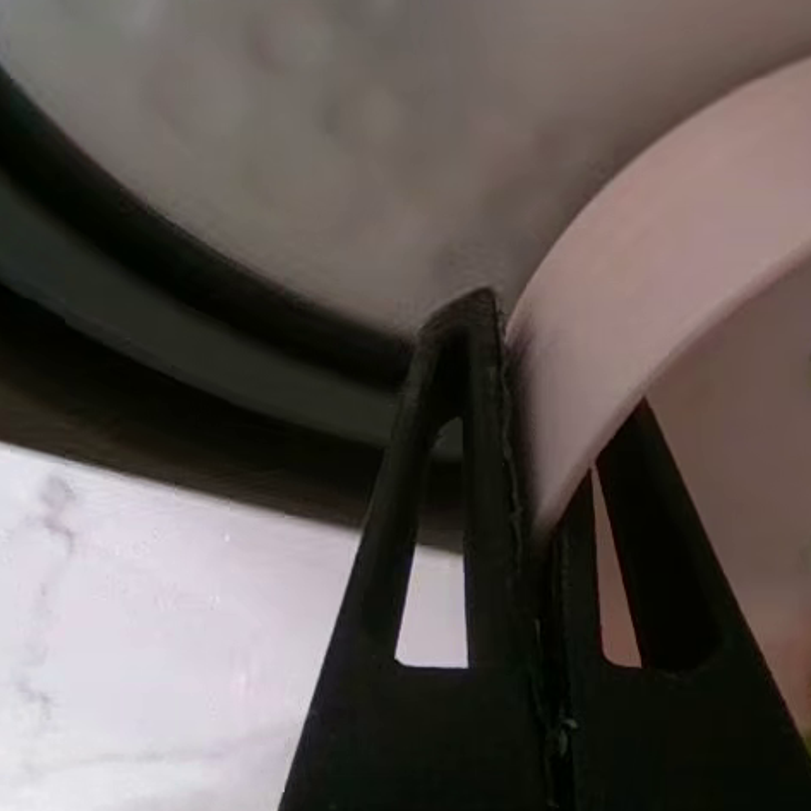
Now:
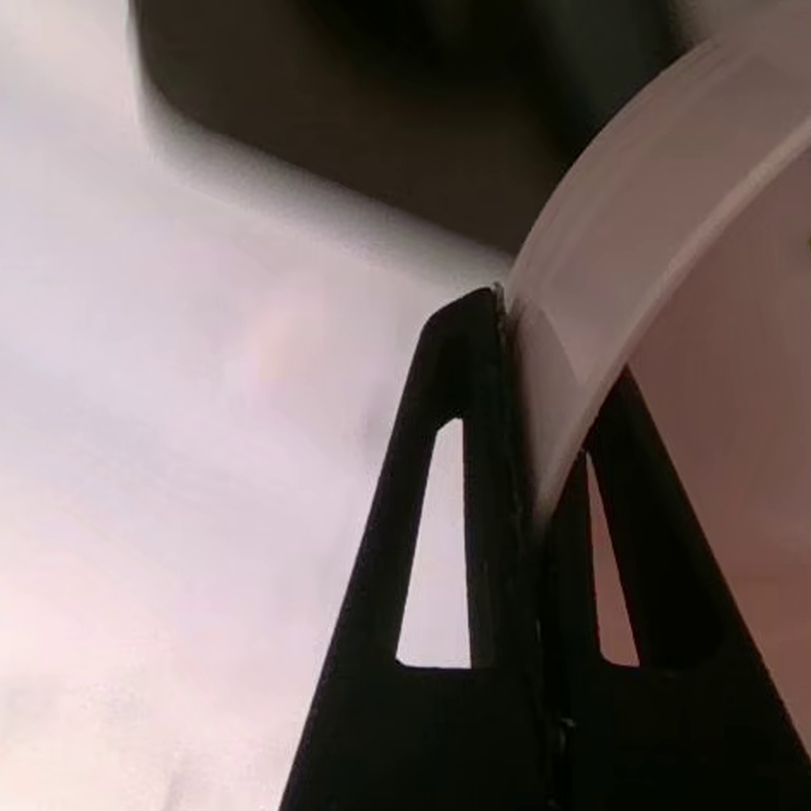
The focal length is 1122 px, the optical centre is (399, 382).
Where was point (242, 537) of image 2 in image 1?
out of view
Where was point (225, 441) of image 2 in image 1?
out of view
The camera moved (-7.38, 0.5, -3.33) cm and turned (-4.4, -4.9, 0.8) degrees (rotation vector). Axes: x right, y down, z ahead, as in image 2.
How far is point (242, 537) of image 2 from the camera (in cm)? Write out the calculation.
Same point in image 1: out of view, so can't triangulate
Depth ≈ 45.8 cm
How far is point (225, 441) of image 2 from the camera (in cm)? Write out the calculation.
Same point in image 1: out of view, so can't triangulate
Depth ≈ 42.8 cm
